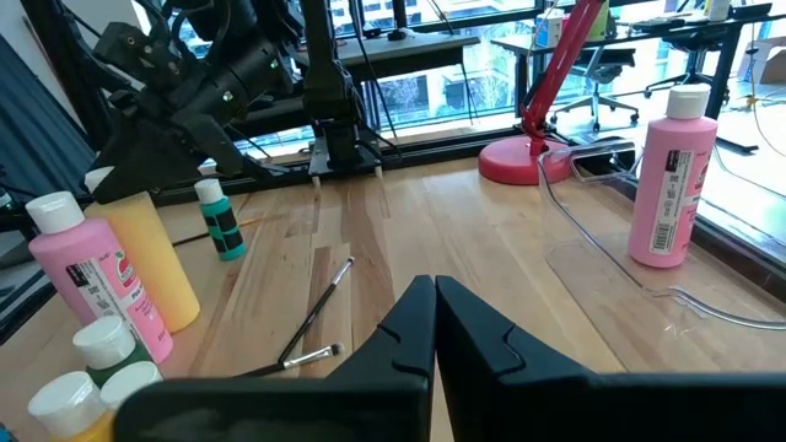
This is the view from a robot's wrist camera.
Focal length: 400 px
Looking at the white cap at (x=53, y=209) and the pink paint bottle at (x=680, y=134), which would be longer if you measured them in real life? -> pink paint bottle
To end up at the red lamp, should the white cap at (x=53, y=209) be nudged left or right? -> right
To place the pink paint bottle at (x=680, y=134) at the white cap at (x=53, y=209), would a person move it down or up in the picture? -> down
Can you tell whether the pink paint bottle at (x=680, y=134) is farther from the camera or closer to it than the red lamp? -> closer
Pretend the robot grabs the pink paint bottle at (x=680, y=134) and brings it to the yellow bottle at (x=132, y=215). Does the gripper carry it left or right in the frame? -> left
